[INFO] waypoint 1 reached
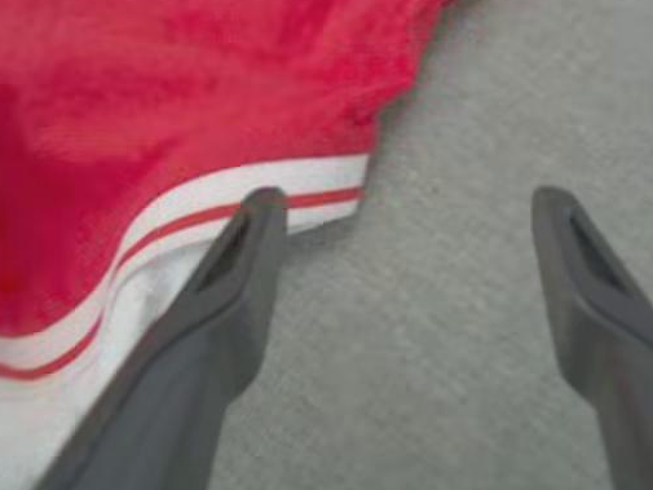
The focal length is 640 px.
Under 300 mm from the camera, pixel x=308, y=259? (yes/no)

yes

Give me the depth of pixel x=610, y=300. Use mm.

around 81 mm

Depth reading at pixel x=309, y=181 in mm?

around 179 mm

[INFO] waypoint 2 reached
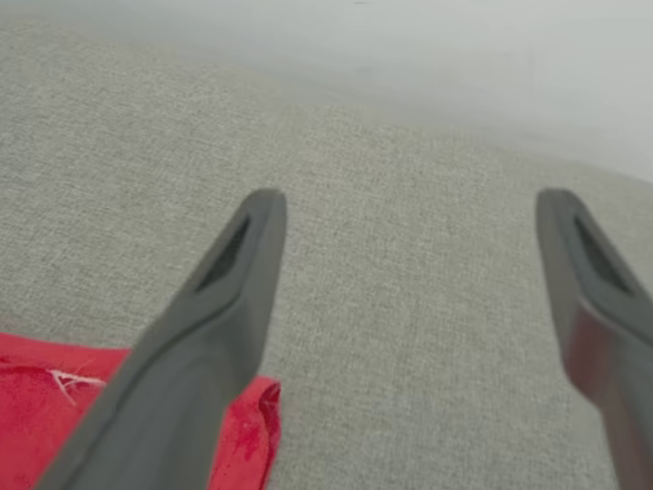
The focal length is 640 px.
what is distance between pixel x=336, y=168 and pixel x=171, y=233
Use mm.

around 102 mm

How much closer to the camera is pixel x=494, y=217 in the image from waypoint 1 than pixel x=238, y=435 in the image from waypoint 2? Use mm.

58 mm

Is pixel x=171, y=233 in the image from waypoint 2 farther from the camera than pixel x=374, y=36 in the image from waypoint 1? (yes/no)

yes

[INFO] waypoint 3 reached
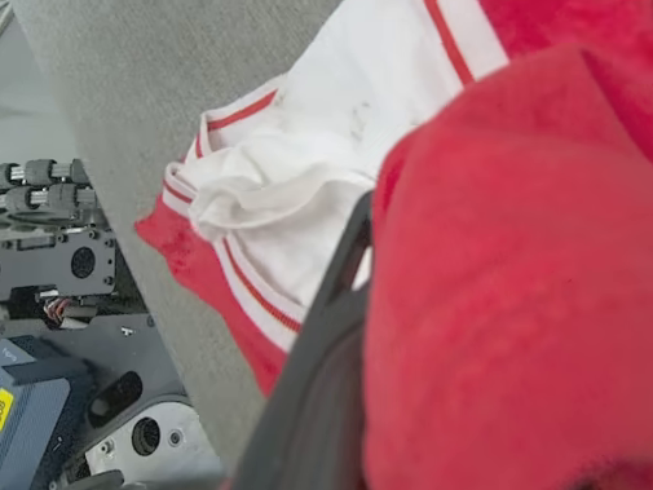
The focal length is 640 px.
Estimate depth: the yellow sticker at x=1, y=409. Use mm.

around 575 mm

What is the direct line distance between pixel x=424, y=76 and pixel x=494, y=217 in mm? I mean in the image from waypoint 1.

around 51 mm

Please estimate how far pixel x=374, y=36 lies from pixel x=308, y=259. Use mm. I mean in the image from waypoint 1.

around 74 mm

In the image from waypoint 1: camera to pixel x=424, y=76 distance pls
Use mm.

around 198 mm

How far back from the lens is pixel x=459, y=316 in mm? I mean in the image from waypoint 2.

around 308 mm

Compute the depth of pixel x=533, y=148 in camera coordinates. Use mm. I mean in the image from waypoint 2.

around 619 mm

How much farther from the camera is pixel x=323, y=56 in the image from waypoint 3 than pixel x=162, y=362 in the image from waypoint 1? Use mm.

106 mm

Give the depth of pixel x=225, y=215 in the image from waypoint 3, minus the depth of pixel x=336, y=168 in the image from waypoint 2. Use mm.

-170 mm

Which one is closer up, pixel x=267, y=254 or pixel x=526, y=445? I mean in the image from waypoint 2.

pixel x=267, y=254

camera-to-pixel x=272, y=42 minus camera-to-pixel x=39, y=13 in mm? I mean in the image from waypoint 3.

around -77 mm

